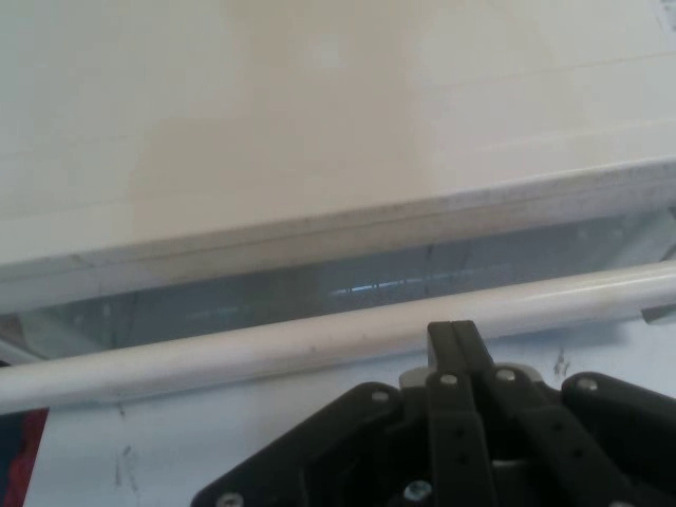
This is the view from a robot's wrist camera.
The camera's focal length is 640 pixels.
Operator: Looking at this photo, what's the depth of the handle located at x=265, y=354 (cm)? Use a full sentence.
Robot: The z-distance from the camera to the handle located at x=265, y=354 is 26.9 cm.
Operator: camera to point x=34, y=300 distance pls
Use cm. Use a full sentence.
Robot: Seen from the camera, point x=34, y=300 lies at a depth of 29.7 cm.
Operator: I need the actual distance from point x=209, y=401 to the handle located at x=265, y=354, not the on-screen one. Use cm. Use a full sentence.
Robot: The distance of point x=209, y=401 from the handle located at x=265, y=354 is about 31.0 cm.
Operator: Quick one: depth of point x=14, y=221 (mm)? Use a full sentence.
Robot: The estimated depth of point x=14, y=221 from the camera is 274 mm.
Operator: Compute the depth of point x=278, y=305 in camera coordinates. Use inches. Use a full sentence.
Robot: In camera coordinates, point x=278, y=305 has a depth of 22.2 in.
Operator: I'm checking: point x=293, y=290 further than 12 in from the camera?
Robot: yes
